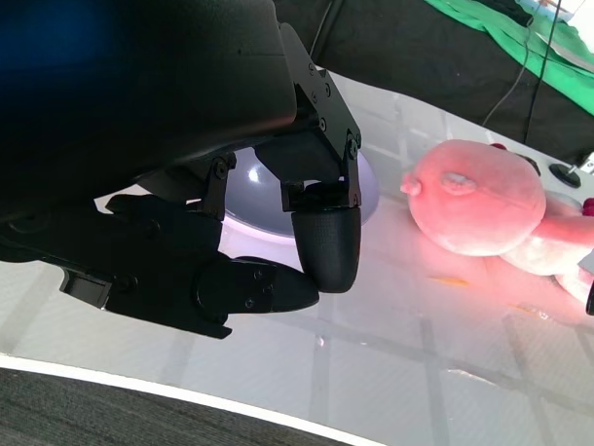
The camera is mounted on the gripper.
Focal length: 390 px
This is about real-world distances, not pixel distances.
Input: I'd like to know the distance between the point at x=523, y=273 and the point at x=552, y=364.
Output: Around 0.107 m, point to point.
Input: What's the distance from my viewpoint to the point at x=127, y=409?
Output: The depth is 0.805 m.
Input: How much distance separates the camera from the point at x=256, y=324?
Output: I'd estimate 0.255 m.
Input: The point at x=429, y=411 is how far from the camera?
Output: About 0.256 m.
